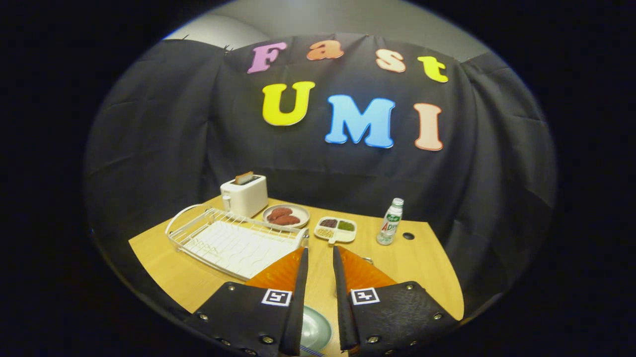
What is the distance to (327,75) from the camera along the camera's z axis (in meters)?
0.690

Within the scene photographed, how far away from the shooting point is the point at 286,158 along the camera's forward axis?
86.6cm

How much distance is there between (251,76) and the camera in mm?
741

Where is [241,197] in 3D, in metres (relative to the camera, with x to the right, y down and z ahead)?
(-0.312, 0.054, 0.576)

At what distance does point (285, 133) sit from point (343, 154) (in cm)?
33.9

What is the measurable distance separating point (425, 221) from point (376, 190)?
1.271ft

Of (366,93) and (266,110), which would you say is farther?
(266,110)

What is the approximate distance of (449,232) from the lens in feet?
2.300

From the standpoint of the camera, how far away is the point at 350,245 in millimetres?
535

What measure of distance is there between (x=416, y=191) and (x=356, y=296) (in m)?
0.867

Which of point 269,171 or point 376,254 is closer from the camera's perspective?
point 376,254

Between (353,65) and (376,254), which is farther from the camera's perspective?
(353,65)

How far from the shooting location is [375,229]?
646 mm

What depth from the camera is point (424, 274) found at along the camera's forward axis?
1.149 feet

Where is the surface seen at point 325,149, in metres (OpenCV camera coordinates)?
(0.017, -0.207, 0.818)

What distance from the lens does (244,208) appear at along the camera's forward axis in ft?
1.972

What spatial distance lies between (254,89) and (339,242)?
3.436ft

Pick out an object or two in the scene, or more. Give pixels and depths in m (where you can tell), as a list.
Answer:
- white toaster [244,195]: 0.593 m
- white wire dish rack [233,243]
- pale green plate [315,329]
- small bottle [390,222]: 0.496 m
- wooden table [417,270]: 0.375 m
